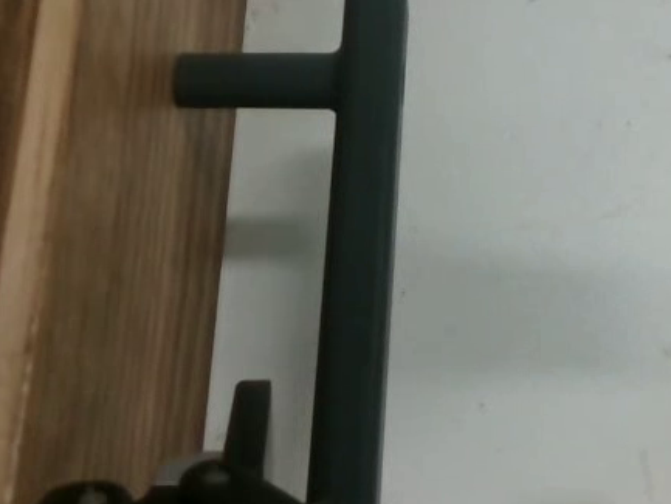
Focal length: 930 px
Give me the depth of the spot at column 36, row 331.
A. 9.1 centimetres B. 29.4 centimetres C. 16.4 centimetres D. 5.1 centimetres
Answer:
C
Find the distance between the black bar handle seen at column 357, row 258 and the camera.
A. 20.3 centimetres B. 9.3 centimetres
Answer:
A
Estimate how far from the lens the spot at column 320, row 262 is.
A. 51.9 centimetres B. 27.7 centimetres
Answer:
B
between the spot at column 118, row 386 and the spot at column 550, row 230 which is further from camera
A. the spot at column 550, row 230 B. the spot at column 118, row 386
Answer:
A
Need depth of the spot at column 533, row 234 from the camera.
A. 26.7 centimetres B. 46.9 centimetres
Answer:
A
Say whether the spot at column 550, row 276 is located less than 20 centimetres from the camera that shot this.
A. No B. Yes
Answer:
A
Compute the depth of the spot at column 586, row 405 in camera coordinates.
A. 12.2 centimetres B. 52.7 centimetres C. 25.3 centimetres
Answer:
C
